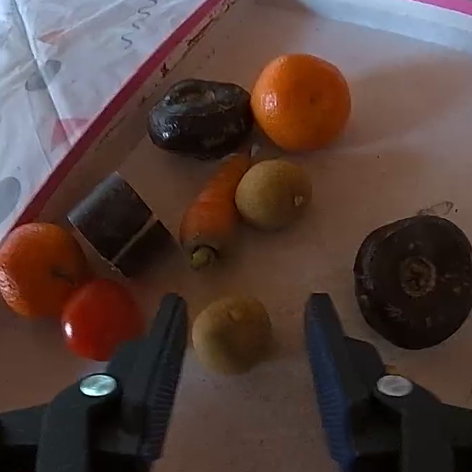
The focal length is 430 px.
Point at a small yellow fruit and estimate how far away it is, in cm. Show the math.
Location: (274, 191)
Edges: (250, 224), (295, 164)
Span in pixels = √((295 - 250)² + (224 - 164)²) = 75 px
Actual span ≈ 2.7 cm
Depth = focal length · actual span / span in pixels = 430 · 2.7 / 75 = 15.5 cm
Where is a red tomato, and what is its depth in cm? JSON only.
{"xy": [102, 315], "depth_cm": 13.8}
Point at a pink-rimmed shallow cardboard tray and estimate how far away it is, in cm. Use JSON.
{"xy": [455, 129], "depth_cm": 17.4}
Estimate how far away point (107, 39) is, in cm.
27.3
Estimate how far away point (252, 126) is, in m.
0.179
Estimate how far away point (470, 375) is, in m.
0.122
